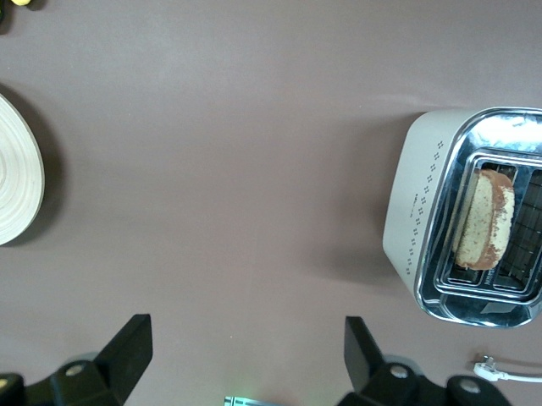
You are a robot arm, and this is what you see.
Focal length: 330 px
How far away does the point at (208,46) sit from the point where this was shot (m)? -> The camera is 0.49 m from the point at (208,46).
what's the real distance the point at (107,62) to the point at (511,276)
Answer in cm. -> The distance is about 63 cm.
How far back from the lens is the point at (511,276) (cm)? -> The point at (511,276) sits about 38 cm away.
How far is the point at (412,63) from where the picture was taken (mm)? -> Approximately 475 mm.
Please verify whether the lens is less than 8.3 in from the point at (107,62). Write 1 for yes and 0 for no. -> 0
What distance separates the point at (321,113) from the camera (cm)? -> I'd estimate 50 cm.
